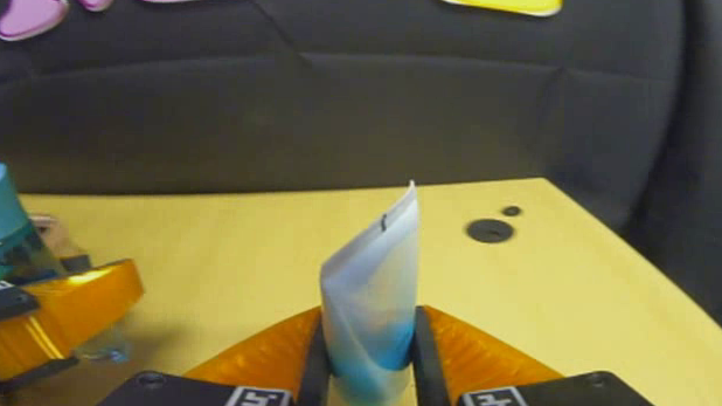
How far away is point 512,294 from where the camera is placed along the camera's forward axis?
1.033 ft

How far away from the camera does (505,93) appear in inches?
17.12

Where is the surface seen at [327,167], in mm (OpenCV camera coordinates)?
(-43, -51, 475)

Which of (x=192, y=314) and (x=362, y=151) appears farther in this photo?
(x=362, y=151)

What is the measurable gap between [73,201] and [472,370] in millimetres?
600

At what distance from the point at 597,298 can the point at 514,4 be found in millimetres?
383

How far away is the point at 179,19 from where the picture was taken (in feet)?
1.025

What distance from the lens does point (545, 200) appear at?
0.475 metres

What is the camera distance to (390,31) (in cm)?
36.4

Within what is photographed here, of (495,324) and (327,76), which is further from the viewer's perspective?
(327,76)

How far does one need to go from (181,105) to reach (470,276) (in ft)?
1.241

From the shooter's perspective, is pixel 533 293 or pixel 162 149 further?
pixel 162 149

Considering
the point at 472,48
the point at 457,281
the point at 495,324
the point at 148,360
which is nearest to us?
the point at 148,360

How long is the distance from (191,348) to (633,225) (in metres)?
0.767

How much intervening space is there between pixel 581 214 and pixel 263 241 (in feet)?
1.334

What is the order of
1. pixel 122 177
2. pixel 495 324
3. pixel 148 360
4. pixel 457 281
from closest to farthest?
pixel 148 360 < pixel 495 324 < pixel 457 281 < pixel 122 177

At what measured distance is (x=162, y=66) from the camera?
344mm

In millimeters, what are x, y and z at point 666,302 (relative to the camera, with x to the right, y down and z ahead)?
(302, 122, 264)

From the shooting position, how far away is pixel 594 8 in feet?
1.197

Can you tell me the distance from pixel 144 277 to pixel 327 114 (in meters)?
0.294

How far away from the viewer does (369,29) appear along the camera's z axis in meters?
0.360

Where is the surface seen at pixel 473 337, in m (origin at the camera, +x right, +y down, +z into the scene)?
(0.037, 0.051, 0.112)

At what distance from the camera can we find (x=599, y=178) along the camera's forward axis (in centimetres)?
56.1
